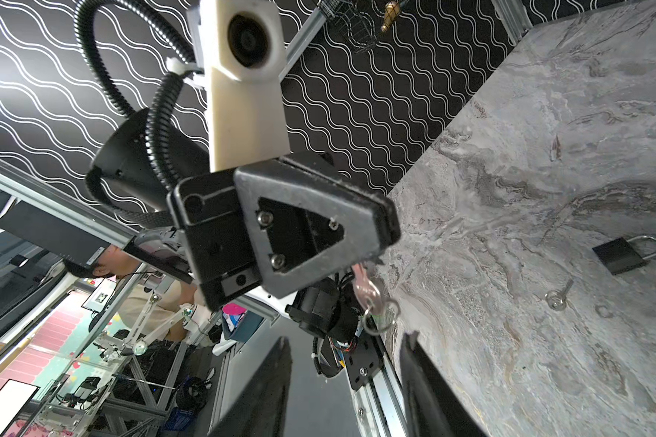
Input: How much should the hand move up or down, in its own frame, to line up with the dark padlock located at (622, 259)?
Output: Down: 7.7 centimetres
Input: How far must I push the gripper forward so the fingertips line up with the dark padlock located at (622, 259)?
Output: 14.9 centimetres
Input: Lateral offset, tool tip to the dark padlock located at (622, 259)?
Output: Right: 29.6 centimetres
